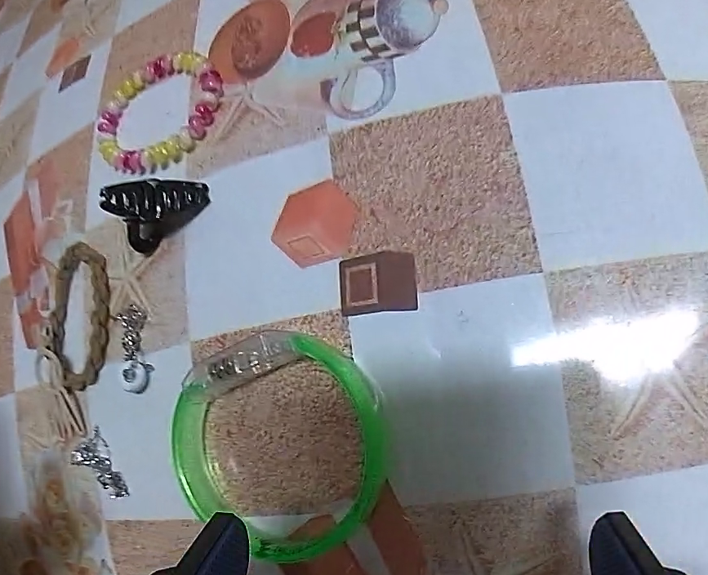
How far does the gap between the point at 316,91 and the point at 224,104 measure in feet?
0.144

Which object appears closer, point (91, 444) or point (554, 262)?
point (554, 262)

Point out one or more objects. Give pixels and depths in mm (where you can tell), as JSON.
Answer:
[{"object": "green bangle", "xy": [276, 443]}, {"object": "checkered tabletop", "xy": [635, 174], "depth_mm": 144}, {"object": "glossy tablecloth", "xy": [603, 337], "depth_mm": 138}]

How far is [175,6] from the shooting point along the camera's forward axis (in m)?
0.239

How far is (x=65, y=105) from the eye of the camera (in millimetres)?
254

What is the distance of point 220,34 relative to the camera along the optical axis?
0.219m

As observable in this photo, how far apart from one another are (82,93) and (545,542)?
0.317 m

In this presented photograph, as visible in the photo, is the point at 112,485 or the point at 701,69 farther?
the point at 112,485

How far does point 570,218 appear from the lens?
14.9 cm

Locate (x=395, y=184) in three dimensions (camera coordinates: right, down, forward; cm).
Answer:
(1.4, -3.5, 17.0)

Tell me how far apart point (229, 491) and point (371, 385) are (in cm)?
6.7

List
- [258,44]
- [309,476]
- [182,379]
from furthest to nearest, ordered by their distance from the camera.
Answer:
[258,44] > [182,379] > [309,476]

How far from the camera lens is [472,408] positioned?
0.146 m

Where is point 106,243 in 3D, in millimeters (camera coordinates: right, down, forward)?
(-114, -24, 212)

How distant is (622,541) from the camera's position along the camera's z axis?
0.267ft

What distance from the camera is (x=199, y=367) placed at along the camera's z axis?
0.169 metres

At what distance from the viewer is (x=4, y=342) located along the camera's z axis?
0.231 metres

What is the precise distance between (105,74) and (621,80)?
10.08 inches
